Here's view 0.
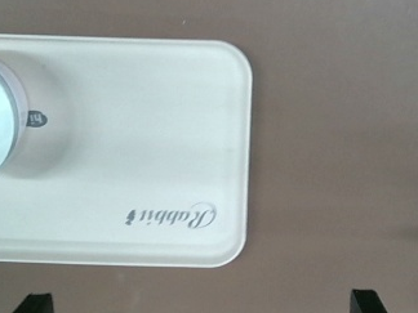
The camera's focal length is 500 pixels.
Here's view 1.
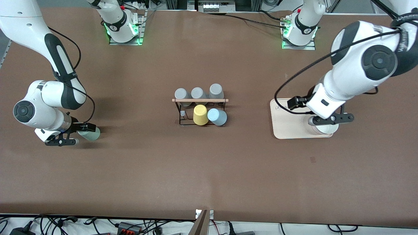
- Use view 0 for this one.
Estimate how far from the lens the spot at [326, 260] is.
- 50.7 centimetres.
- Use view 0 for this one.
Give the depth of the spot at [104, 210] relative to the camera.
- 49.6 centimetres.
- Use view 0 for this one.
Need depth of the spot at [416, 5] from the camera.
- 42.5 centimetres.
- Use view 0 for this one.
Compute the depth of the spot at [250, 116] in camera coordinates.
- 46.2 centimetres.
